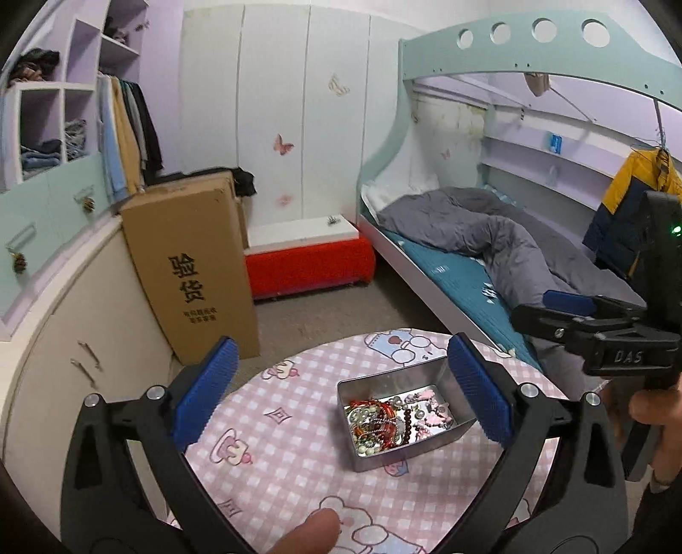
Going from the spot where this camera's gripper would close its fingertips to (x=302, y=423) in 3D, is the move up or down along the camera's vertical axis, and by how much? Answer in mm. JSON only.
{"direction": "down", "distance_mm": 162}

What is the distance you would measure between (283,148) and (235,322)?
1.03 m

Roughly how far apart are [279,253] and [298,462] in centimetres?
122.1

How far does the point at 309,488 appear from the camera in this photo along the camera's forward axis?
206 millimetres

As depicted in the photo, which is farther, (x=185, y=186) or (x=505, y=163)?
(x=505, y=163)

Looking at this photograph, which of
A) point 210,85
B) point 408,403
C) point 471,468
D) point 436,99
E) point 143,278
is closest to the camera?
point 471,468

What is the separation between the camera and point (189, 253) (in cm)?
85.9

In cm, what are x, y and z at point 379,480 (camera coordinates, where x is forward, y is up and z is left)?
(21.4, -23.9, -4.0)

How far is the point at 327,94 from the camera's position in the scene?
1357 millimetres

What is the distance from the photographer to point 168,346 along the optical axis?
1025 mm

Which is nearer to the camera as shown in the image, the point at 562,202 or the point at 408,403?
the point at 408,403

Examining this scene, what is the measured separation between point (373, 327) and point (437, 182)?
1.22 metres

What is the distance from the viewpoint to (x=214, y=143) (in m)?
1.28

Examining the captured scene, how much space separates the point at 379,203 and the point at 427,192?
33.2 centimetres

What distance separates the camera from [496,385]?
2.78 inches

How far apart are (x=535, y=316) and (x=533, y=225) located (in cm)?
143.8

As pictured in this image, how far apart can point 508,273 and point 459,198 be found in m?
0.78

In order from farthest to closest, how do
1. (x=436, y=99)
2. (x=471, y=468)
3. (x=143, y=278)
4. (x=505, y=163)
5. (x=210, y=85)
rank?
1. (x=505, y=163)
2. (x=436, y=99)
3. (x=210, y=85)
4. (x=143, y=278)
5. (x=471, y=468)

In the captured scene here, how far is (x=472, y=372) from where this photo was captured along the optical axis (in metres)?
0.09

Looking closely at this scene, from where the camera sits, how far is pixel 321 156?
155.0 centimetres

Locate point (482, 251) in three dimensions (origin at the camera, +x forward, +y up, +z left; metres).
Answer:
(1.211, 0.062, -0.708)

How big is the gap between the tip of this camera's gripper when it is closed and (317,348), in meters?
0.28

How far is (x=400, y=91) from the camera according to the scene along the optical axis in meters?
1.45

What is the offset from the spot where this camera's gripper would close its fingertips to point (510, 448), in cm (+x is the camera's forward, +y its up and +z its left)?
(-8.7, -1.2, -4.2)

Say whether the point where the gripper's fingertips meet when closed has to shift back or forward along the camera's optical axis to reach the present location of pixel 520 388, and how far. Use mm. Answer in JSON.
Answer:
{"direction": "back", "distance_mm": 66}

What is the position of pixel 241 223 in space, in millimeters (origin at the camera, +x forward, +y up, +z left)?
(1260, 206, 517)
